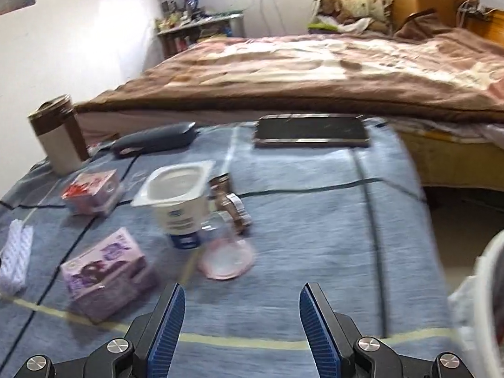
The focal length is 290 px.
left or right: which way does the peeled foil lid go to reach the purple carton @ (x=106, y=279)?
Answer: left
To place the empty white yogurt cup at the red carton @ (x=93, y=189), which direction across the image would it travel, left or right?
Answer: left
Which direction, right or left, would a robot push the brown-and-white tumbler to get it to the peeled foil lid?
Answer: right
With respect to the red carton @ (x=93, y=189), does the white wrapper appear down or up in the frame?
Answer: down
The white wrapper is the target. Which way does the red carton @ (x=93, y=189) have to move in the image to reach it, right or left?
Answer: left
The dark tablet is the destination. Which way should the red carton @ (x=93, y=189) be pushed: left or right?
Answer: right
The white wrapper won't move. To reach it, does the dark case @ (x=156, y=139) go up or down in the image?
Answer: down
